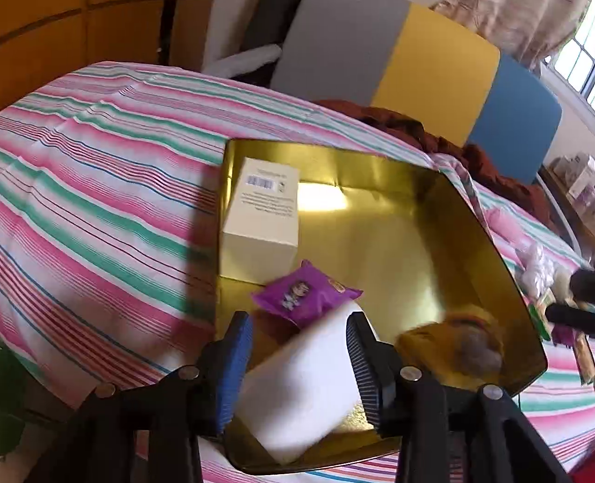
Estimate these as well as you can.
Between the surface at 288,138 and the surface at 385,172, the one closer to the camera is the surface at 385,172.
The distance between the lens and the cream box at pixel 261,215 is 7.8 inches.
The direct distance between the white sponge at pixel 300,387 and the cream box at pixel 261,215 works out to 4.6 inches.
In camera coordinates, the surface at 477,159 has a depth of 28.4 inches.
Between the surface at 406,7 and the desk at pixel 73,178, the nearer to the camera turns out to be the desk at pixel 73,178.
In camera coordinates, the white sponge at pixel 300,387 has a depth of 5.4 inches.
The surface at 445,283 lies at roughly 10.8 inches from the camera.
